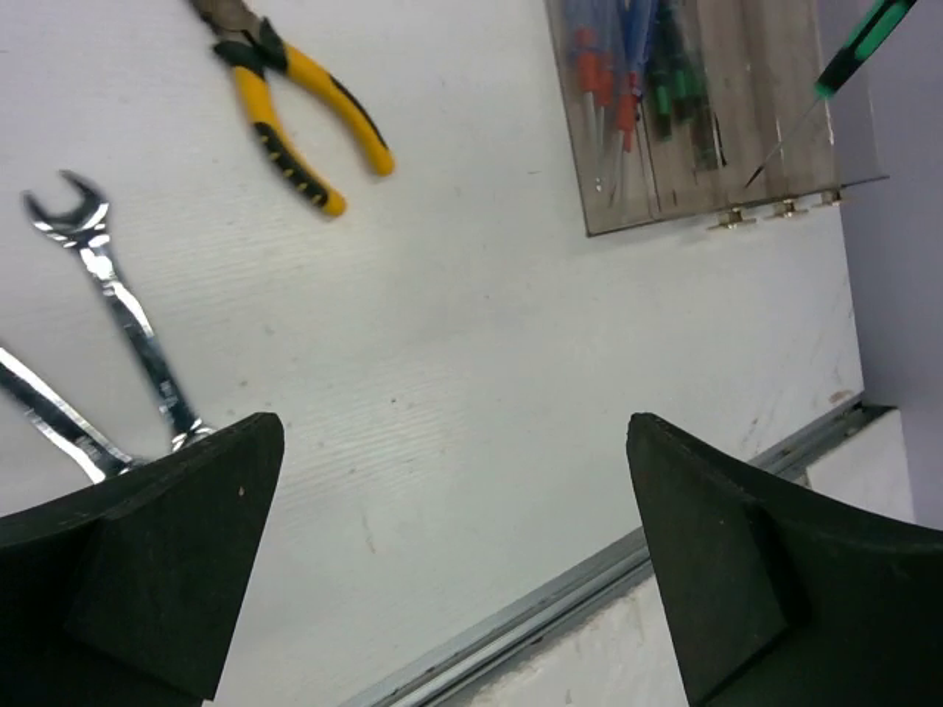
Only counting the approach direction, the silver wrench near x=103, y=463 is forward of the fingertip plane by 4.4cm.
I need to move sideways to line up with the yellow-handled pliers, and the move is 10.4cm left.
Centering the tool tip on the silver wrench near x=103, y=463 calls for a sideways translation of 16.1cm left.
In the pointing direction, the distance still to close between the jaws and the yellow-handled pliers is 21.5cm.
